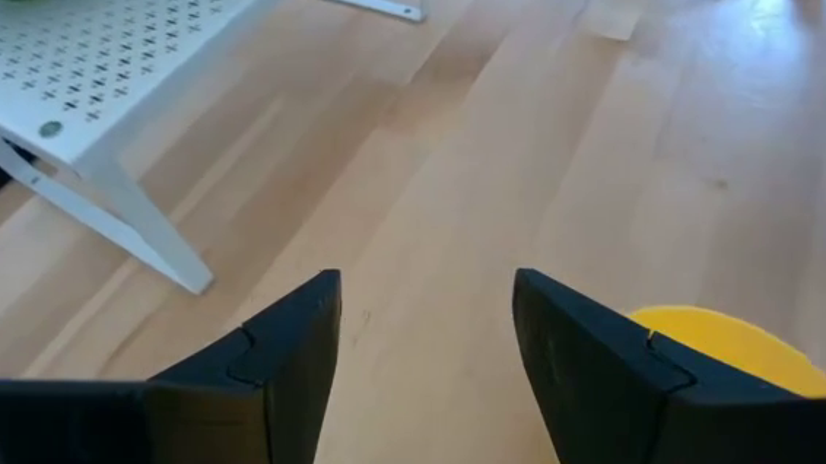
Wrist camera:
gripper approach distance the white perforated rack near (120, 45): 142 millimetres
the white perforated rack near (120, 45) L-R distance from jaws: 132 millimetres to the left
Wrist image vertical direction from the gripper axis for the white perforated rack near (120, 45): Up
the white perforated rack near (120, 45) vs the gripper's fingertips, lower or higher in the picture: Higher
